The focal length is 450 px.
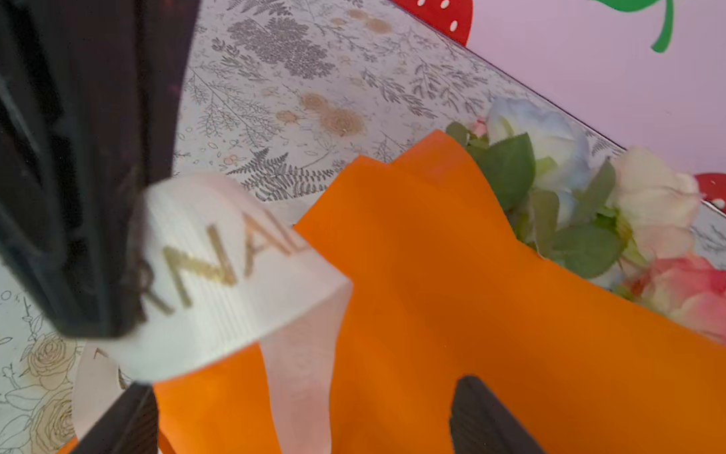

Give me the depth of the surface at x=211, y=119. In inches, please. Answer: 16.3 inches.
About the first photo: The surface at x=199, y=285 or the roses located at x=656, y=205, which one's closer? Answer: The surface at x=199, y=285.
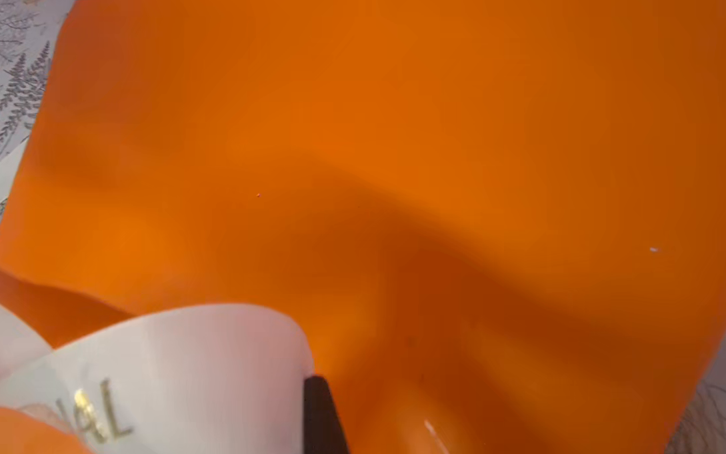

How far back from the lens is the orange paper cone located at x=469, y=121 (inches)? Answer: 5.9 inches.
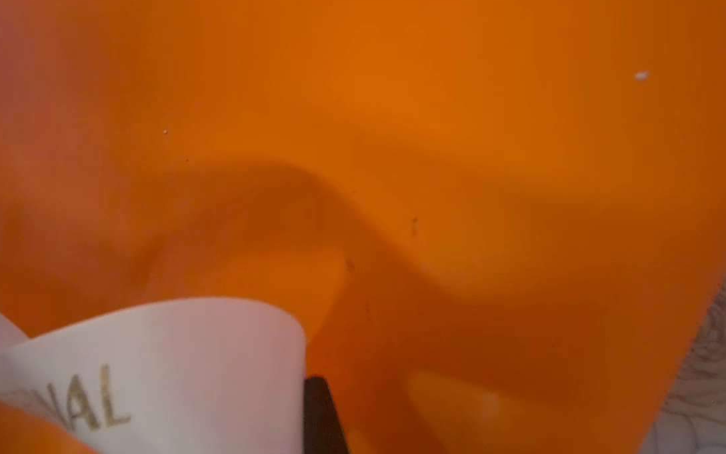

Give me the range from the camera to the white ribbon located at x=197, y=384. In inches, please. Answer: 3.2 inches.
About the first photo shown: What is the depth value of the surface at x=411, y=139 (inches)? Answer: 17.6 inches.
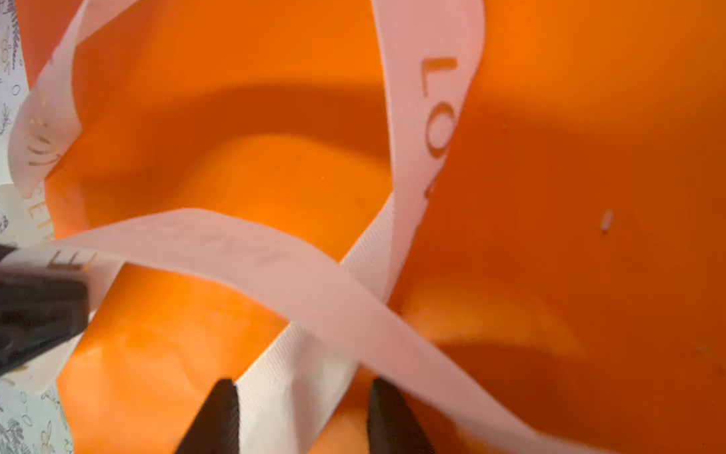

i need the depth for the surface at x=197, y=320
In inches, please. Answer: 4.8 inches.
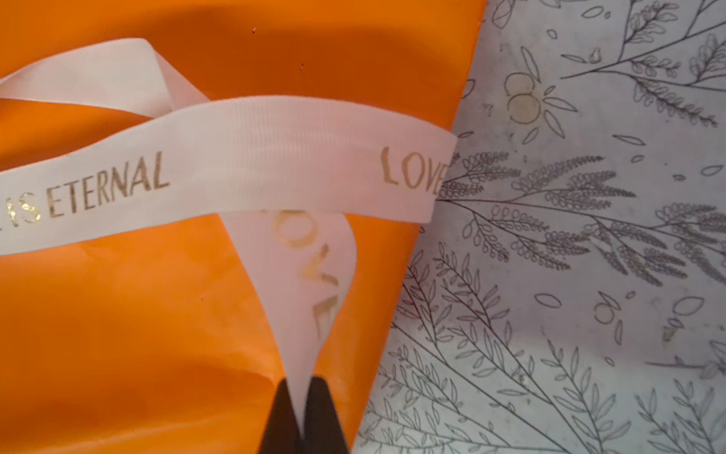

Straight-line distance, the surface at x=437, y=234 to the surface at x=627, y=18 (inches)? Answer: 3.7 inches.
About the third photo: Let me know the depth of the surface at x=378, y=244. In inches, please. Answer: 4.1 inches.
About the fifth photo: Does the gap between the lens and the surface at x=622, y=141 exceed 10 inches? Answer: Nope.
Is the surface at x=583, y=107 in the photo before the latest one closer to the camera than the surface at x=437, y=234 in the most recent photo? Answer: Yep.
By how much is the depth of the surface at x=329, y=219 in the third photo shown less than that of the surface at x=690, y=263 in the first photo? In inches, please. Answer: 8.9 inches.
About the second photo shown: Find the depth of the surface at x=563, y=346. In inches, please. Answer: 5.4 inches.
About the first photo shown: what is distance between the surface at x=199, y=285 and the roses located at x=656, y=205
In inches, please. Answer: 13.6 inches.
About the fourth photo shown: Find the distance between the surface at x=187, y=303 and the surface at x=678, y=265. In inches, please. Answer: 4.2 inches.
